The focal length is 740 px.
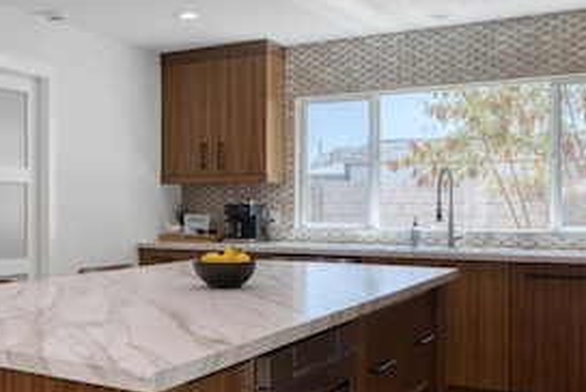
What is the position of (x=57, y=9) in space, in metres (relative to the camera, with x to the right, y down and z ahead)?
(-1.51, -1.19, 4.59)

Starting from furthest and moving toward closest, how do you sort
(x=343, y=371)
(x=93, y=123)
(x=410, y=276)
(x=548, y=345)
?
(x=93, y=123)
(x=548, y=345)
(x=410, y=276)
(x=343, y=371)

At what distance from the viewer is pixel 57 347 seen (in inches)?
57.8

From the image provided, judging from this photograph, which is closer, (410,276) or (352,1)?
(410,276)

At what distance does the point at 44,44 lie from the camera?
190 inches

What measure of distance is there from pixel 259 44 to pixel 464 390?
285 centimetres

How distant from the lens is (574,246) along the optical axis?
5087 millimetres

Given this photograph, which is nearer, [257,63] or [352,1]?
[352,1]

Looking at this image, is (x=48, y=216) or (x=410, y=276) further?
(x=48, y=216)

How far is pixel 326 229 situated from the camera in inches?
230

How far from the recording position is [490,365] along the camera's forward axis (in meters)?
4.60

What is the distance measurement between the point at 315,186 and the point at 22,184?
230cm

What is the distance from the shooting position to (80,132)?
5170 millimetres

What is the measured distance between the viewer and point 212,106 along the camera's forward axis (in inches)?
230

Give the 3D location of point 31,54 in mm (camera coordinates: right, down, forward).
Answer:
(-1729, -933, 4709)

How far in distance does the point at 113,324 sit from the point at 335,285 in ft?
3.68

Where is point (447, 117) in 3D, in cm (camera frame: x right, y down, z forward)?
(108, -56, 552)

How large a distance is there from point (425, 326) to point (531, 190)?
2382 millimetres

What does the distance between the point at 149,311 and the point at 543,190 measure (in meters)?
3.83

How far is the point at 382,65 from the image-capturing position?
5.67 m

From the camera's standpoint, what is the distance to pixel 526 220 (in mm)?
5283

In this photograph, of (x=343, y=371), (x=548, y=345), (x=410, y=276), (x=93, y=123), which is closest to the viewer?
(x=343, y=371)

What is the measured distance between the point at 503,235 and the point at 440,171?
621mm
